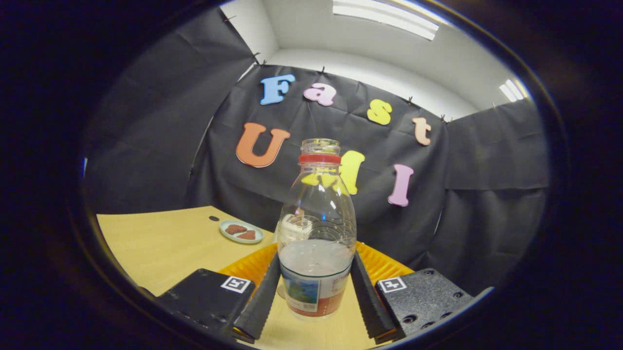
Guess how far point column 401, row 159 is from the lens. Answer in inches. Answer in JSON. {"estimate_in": 38.0}
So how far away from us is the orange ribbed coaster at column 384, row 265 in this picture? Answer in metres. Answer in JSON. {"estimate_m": 0.092}
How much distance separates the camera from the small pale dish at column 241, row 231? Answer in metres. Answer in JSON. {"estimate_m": 0.591}
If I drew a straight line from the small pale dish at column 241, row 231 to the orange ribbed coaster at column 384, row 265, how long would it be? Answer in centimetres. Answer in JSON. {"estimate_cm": 64.4}
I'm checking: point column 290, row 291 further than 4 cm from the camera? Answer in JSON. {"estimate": true}
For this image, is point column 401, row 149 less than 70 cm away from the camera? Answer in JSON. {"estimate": false}
